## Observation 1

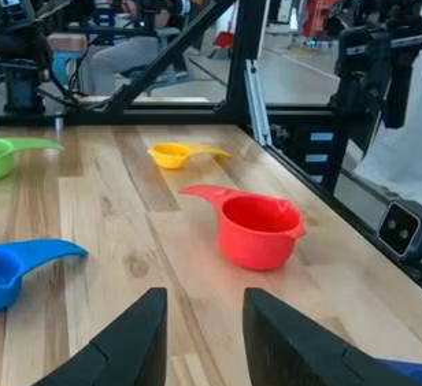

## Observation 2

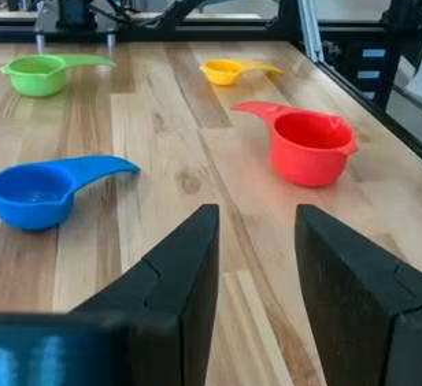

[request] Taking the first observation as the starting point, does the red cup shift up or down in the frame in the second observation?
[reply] Up.
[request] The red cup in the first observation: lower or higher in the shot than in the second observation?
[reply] Lower.
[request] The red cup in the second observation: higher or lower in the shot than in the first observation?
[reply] Higher.
